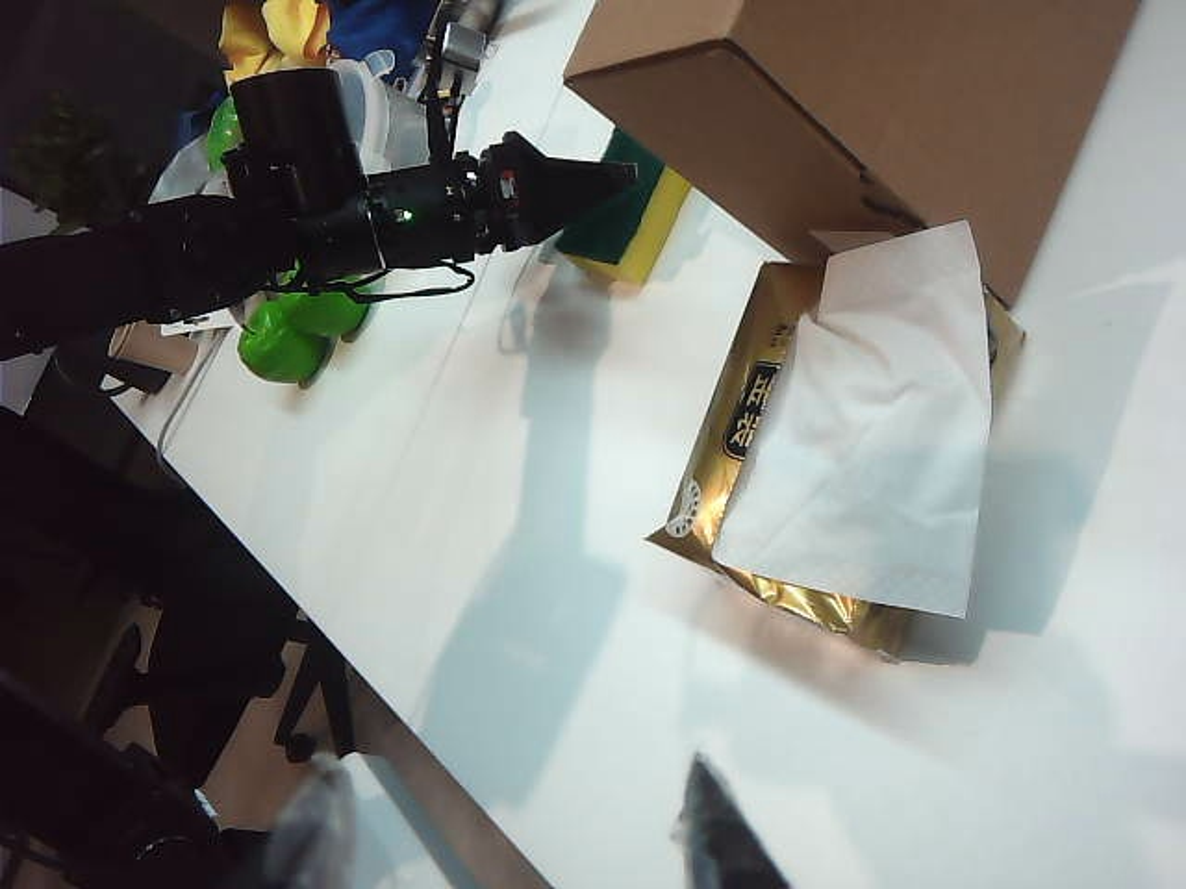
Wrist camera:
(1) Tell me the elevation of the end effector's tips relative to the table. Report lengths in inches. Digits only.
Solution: 9.3
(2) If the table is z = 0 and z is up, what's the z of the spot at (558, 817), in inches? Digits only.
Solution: 0.0
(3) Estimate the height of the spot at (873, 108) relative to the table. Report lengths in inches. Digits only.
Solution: 4.6
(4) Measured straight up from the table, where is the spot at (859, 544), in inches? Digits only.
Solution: 2.0
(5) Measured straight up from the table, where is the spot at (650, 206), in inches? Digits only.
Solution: 0.9
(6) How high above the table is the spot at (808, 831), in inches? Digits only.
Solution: 0.0
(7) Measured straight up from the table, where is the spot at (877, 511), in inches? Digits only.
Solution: 2.1
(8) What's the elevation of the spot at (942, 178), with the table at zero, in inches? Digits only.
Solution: 2.9
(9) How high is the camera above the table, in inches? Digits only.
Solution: 11.9
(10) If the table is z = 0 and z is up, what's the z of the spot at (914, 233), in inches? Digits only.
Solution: 2.9
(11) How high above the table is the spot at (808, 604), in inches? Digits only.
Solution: 2.0
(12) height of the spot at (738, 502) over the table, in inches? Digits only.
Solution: 2.4
